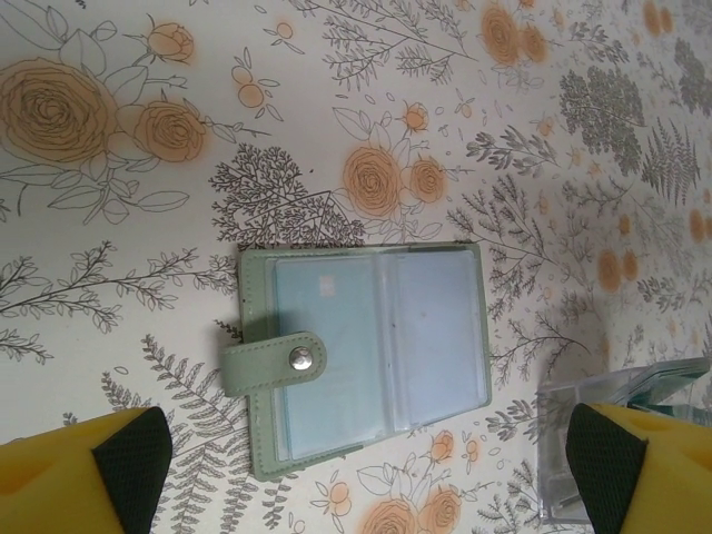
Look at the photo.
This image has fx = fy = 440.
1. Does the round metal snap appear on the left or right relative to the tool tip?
Left
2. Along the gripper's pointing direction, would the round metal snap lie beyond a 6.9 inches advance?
No
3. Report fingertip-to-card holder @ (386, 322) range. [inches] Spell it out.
Six inches
